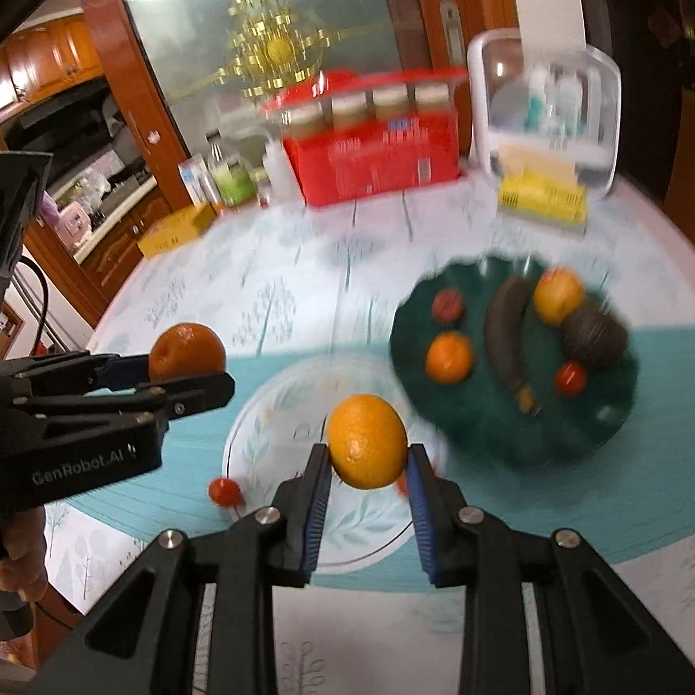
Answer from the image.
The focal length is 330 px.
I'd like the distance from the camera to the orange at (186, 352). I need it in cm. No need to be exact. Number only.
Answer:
14
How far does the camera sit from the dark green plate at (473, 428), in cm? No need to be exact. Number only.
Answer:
24
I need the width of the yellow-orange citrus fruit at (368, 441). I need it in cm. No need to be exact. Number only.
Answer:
3
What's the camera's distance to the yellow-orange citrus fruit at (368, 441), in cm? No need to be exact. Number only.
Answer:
10
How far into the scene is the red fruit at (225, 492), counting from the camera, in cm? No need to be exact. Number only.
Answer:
24
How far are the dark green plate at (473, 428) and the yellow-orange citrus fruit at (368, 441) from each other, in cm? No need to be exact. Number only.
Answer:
16
